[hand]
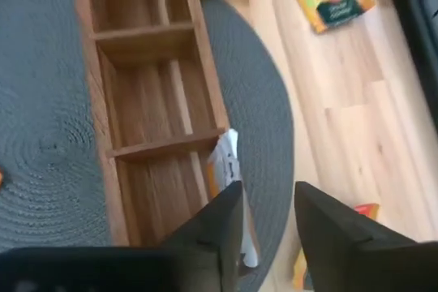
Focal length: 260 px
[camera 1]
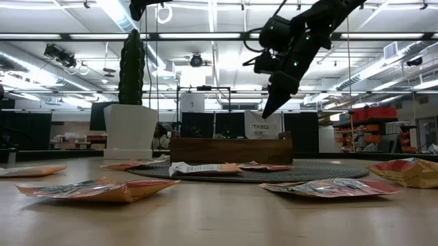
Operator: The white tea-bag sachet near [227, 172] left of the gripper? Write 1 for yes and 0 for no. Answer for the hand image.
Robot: 1
